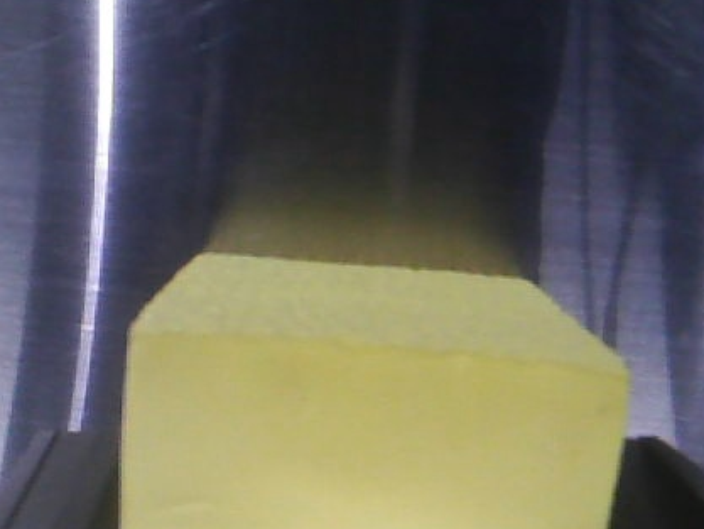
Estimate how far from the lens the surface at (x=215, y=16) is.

6 in.

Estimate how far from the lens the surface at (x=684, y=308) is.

6 in.

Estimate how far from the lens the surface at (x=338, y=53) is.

6 in.

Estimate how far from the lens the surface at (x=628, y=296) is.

6 in.

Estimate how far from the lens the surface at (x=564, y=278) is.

6 in.

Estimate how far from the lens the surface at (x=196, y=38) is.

6 in.

